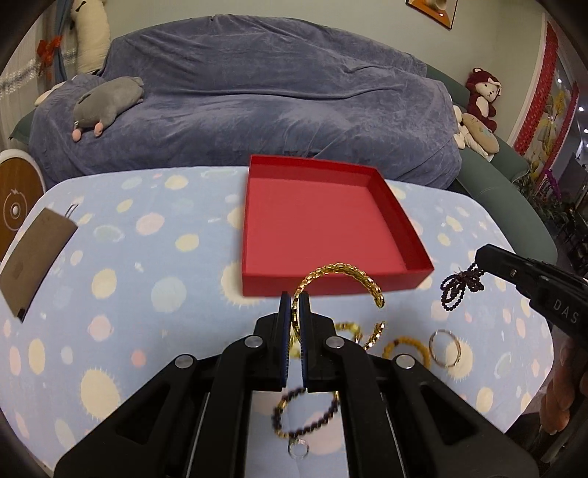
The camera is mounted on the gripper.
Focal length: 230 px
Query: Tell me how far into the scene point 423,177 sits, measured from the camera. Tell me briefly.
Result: From the lens, point 423,177 is about 0.97 metres away.
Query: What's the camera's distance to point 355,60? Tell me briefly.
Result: The depth at point 355,60 is 1.02 metres.
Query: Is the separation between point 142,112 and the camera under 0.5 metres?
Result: No.
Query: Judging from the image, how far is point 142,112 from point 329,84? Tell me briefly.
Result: The distance of point 142,112 from point 329,84 is about 0.93 metres.
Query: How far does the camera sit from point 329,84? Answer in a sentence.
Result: The estimated depth of point 329,84 from the camera is 0.99 metres.
